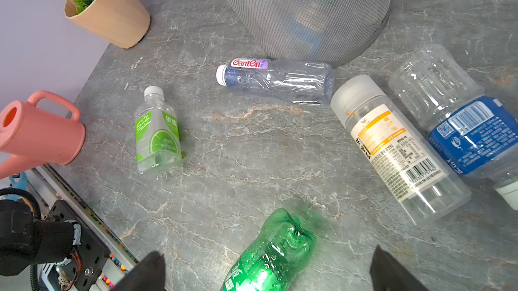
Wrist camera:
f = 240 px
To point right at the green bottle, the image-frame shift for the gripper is down.
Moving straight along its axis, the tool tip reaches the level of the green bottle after 3.7 in.
